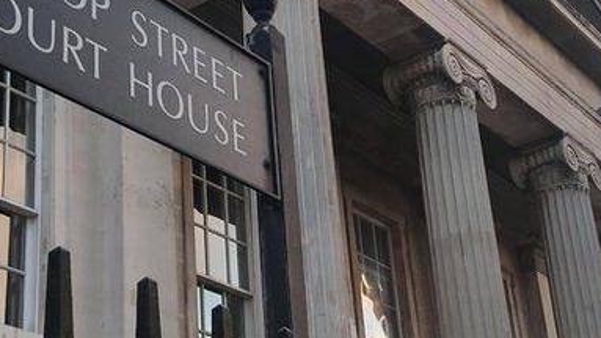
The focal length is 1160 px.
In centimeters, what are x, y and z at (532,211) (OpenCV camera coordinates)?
(384, 70, 1925)

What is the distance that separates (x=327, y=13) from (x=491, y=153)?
526 centimetres

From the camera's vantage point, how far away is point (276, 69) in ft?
11.8

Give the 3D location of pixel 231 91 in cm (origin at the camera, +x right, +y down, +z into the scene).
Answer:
(-20, -22, 328)

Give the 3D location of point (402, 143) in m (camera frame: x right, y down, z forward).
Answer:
(1.51, -0.37, 17.17)

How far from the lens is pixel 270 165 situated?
3340 mm

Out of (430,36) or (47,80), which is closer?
(47,80)

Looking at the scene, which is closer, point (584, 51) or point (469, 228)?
point (469, 228)

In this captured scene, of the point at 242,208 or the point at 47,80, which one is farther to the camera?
the point at 242,208

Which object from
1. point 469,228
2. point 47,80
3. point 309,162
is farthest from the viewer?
point 469,228

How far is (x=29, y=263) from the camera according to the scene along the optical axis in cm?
1027

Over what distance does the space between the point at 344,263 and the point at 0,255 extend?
2.99 meters

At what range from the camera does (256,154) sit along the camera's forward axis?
3.31m

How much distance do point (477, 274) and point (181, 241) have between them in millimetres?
3067

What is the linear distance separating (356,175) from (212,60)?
13.5 meters

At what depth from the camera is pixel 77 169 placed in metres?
10.9

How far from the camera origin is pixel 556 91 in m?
15.8

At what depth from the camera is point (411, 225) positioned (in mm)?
17541

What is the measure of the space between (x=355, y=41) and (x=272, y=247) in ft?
37.8

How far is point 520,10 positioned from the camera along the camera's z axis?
15527 mm

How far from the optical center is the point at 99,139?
36.4 ft

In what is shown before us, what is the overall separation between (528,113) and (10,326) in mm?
7757

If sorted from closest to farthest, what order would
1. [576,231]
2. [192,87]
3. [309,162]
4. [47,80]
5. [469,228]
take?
[47,80] < [192,87] < [309,162] < [469,228] < [576,231]
